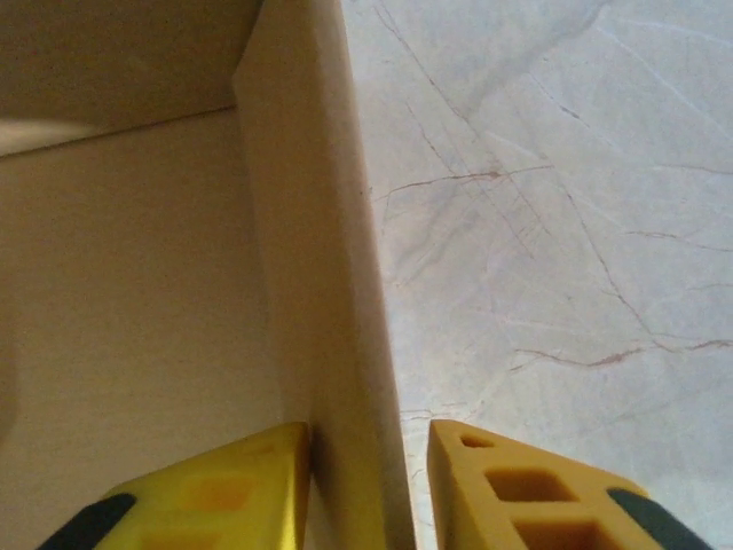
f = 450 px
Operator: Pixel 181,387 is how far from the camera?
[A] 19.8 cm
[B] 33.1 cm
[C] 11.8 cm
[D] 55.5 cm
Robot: [C]
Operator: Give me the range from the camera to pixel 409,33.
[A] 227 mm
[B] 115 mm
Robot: [B]
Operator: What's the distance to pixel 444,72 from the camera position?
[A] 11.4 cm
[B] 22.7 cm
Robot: [A]
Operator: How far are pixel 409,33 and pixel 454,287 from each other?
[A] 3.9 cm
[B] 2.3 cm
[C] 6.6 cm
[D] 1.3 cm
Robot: [C]
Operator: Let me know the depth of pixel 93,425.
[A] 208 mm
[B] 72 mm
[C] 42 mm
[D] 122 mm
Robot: [D]
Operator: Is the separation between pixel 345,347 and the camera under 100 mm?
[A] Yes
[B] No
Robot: [A]
